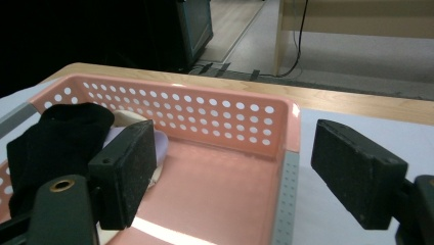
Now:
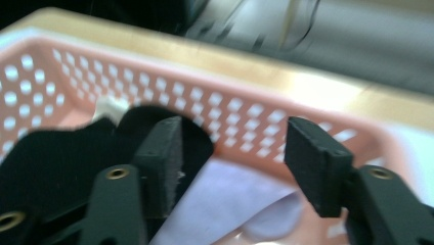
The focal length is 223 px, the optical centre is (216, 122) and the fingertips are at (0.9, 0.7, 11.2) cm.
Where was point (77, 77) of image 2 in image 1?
[99, 98]
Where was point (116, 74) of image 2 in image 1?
[124, 92]
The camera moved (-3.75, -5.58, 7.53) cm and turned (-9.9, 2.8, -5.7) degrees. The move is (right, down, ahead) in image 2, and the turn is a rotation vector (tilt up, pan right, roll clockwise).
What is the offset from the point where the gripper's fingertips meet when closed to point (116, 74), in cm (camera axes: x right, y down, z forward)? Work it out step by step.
Match in image 1: (124, 92)
Lens distortion: small
Corrected for the turn = (124, 92) rotated by (9.9, -2.8, 5.7) degrees = (112, 40)
Shift in y = 40 - 74 = -34 px
Pixels from centre = 40 - 122 = -82 px
Depth = (focal length * move down - pixels from centre * move ahead) / shift = (223 * (-5.58) - (-82) * 7.53) / (-34) = (-1244.34 - (-617.46)) / (-34) = -626.88 / (-34) = 18.4 cm
Right of the camera = (x - centre x) * depth / focal length = (116 - 216) * 18.4 / 223 = -8.3 cm
Down from the camera = (y - centre y) * depth / focal length = (74 - 122) * 18.4 / 223 = -4.0 cm
Offset = (right, down, depth) - fingertips = (-8.3, -4.0, 18.4) - (0.9, 0.7, 11.2) = (-9.2, -4.7, 7.2) cm
If I closed now, would that point be between the fingertips? no
